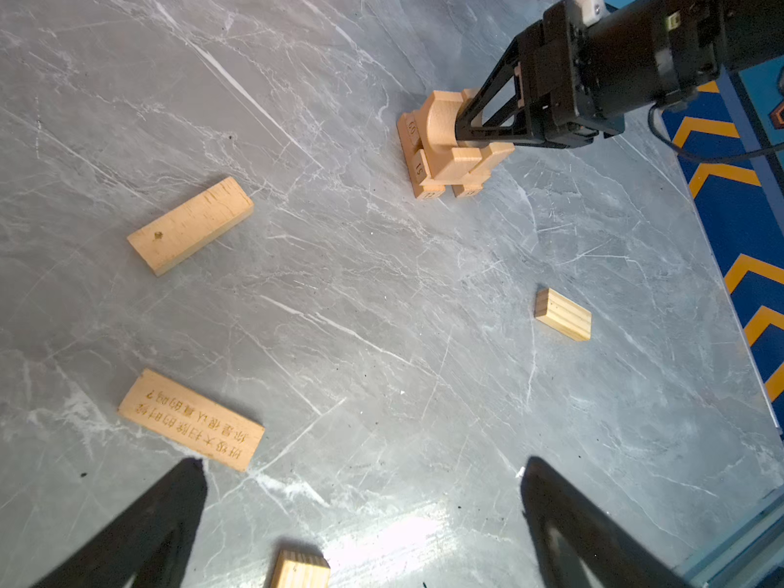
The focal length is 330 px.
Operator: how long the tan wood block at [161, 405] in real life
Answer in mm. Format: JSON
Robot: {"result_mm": 75}
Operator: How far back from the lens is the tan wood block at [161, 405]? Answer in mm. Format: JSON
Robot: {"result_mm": 182}
